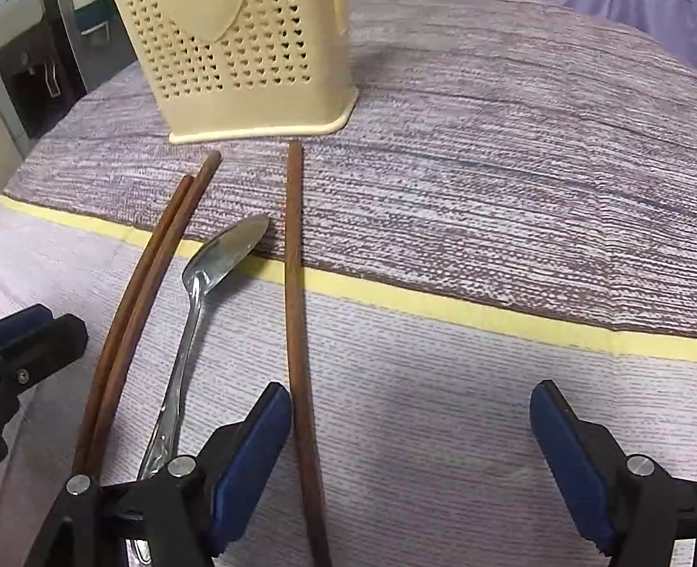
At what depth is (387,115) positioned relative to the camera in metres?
0.23

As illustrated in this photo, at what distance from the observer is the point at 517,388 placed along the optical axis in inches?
4.73

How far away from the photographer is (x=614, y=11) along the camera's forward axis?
1.473 ft

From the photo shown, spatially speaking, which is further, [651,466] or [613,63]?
[613,63]

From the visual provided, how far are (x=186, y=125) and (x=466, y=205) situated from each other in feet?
0.64

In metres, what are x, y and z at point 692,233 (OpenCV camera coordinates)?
(0.174, -0.026, 0.143)

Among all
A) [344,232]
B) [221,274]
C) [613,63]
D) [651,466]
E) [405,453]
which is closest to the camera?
[651,466]

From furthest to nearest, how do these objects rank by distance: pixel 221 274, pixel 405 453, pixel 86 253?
pixel 86 253, pixel 221 274, pixel 405 453

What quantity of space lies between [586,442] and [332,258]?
0.396 feet

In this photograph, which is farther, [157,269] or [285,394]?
[157,269]

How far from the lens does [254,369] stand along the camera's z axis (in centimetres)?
14.0

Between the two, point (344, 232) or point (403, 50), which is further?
point (403, 50)

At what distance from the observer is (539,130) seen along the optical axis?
204 millimetres

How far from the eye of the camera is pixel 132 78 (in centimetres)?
38.1

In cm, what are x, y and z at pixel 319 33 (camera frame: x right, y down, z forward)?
(-2.0, -12.9, 17.5)

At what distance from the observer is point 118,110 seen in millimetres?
323

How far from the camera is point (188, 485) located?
7.1 centimetres

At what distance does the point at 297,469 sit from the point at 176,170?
0.642 ft

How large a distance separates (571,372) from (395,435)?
0.212 ft

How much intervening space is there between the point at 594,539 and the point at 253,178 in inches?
8.40

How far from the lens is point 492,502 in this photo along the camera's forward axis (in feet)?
0.33

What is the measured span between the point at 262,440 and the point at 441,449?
5.5cm

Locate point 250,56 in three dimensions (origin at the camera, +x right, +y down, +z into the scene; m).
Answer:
(-0.059, -0.125, 0.190)
